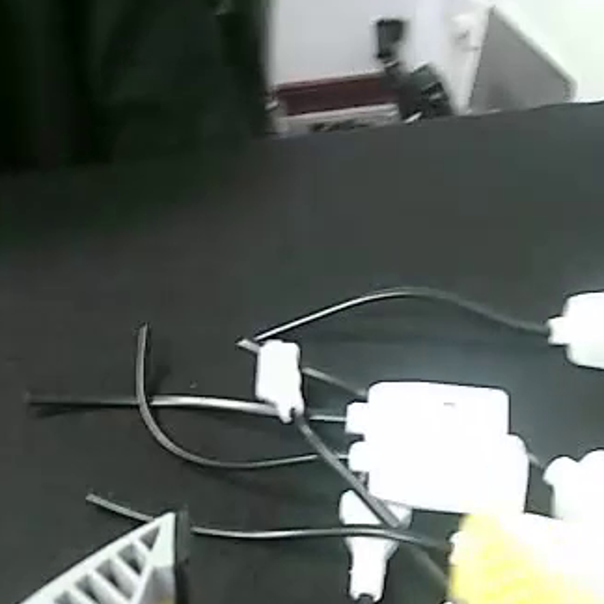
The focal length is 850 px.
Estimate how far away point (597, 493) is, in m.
0.29
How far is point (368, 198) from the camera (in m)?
0.43
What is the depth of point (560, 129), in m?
0.46
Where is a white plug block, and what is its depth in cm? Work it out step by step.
Position in the image: (276, 371)
Opposite edges: (279, 340), (279, 418)
Size in the image = 418 - 340 = 78 px
Physical size ≈ 3.1 cm
Distance from the camera = focal length * physical size / size in the image = 850 * 3.1 / 78 = 33.8 cm
